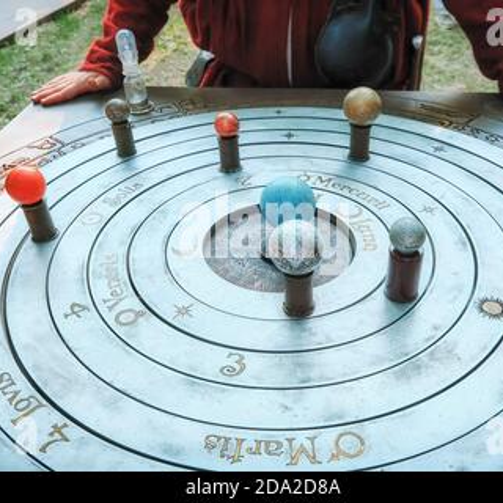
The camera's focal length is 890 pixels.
Input: teleop here, will the grey peg at [296, 263] fit between the pads at 12 centimetres open? True or false?
Output: True.
Input: Grasp planning: width of the blue sphere marker at [288, 200], in cm? Leave out the unit.
Output: 8
Input: Which of the grey peg at [296, 263] and the red sphere marker at [32, 201] is at the greater distance from the camera?
Output: red sphere marker
